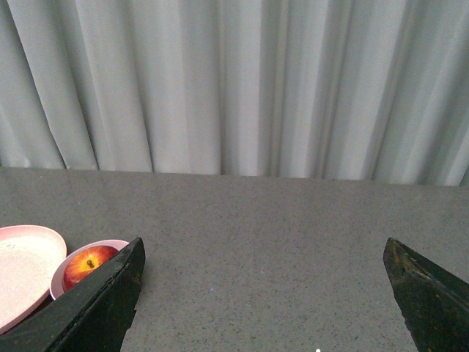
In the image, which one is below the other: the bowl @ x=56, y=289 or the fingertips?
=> the bowl @ x=56, y=289
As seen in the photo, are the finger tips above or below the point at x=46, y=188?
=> below
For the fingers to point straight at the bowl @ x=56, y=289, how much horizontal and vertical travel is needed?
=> left by 10.0 inches / down by 10.2 inches
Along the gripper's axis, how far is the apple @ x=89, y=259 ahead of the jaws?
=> approximately 8.7 inches
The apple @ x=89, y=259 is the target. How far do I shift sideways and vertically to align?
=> left by 8.4 inches / down by 9.2 inches
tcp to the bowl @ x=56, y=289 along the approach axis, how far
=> approximately 7.5 inches
